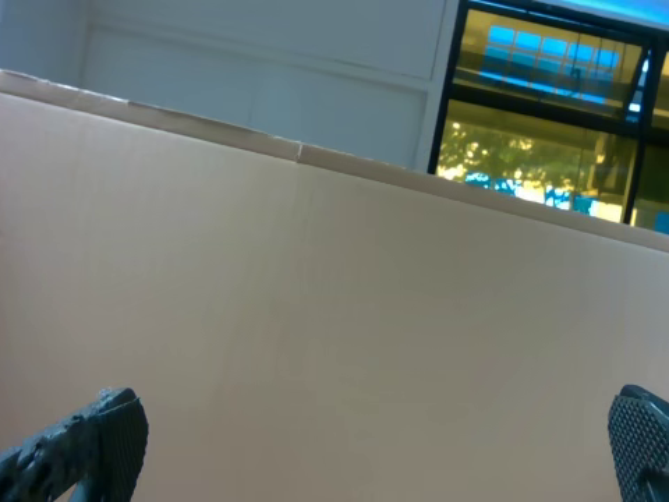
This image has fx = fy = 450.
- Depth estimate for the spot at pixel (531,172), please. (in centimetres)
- 213.6 cm.
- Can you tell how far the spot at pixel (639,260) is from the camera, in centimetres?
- 72.5 cm.
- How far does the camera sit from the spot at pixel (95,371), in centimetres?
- 74.8 cm.
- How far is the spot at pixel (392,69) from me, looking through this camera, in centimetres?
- 207.1 cm.
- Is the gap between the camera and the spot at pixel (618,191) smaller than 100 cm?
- No.
